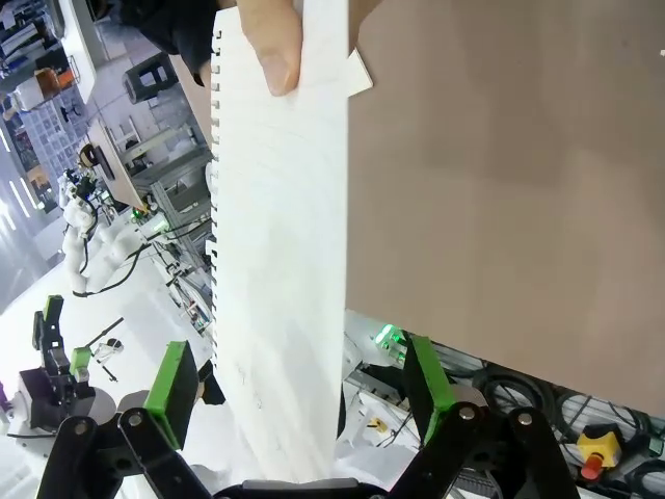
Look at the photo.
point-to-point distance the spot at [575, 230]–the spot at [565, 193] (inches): 1.4
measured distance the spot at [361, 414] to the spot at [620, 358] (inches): 41.7
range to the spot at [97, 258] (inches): 79.3
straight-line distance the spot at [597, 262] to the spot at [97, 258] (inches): 95.3
